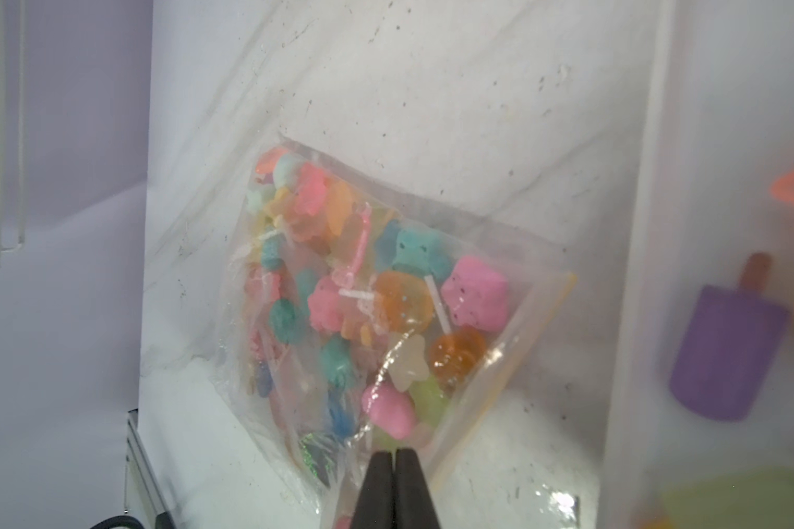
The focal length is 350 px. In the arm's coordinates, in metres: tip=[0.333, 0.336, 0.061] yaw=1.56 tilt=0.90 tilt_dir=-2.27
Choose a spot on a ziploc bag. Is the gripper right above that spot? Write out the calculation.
Ziploc bag: pixel (391, 302)
Where the gripper would land: (474, 427)
Gap right in the image ≈ -0.029 m
Gap up in the image ≈ 0.042 m
Image right, in the arm's axes = (cos(yaw), sin(yaw)) = (cos(1.56), sin(1.56)) = (0.011, 1.000)
Image up, in the arm's axes = (-sin(yaw), cos(yaw)) = (-1.000, 0.011)
Move = gap right · image right + gap up · image up = -0.029 · (0.011, 1.000) + 0.042 · (-1.000, 0.011) = (-0.042, -0.029) m
Target = tip + move = (0.333, 0.336) + (-0.042, -0.029) = (0.291, 0.307) m
Length of the move = √((-0.042)² + (-0.029)²) = 0.051 m
Lined up (within 0.02 m)? 0.051 ≥ 0.02, so no
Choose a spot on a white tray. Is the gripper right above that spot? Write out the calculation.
White tray: pixel (777, 39)
Where the gripper would land: (474, 427)
Gap right in the image ≈ 0.076 m
Gap up in the image ≈ 0.095 m
Image right, in the arm's axes = (cos(yaw), sin(yaw)) = (cos(1.56), sin(1.56)) = (0.011, 1.000)
Image up, in the arm's axes = (-sin(yaw), cos(yaw)) = (-1.000, 0.011)
Move = gap right · image right + gap up · image up = 0.076 · (0.011, 1.000) + 0.095 · (-1.000, 0.011) = (-0.094, 0.077) m
Target = tip + move = (0.333, 0.336) + (-0.094, 0.077) = (0.239, 0.413) m
Length of the move = √((-0.094)² + 0.077²) = 0.122 m
Lined up (within 0.02 m)? 0.122 ≥ 0.02, so no
